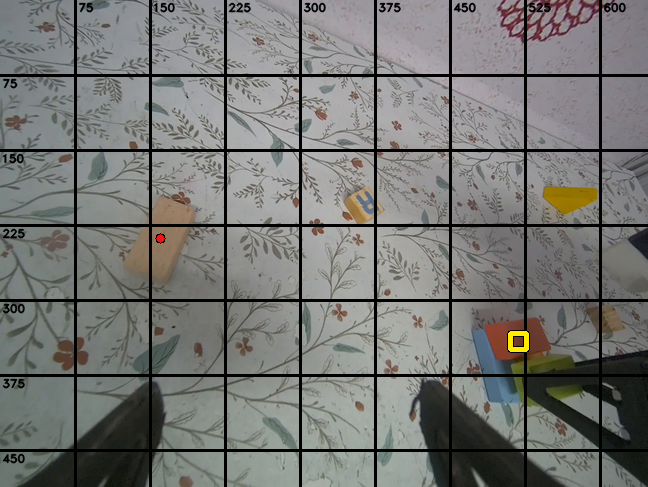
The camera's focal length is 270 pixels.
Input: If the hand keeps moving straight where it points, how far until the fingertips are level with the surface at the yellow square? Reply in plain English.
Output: Projected onto the approach axis, the distance from the fingertips to the surface at the yellow square comes to 0.124 m.
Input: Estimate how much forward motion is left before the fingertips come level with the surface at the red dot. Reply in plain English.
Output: The axial distance from the jaws to the surface at the red dot is 0.124 m.
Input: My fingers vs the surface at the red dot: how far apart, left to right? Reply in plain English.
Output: The lateral shift required before the jaws line up with the surface at the red dot is 0.098 m left.
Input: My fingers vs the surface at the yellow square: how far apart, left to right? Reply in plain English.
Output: Lining my fingers up with the surface at the yellow square takes a sideways move of 0.212 m right.
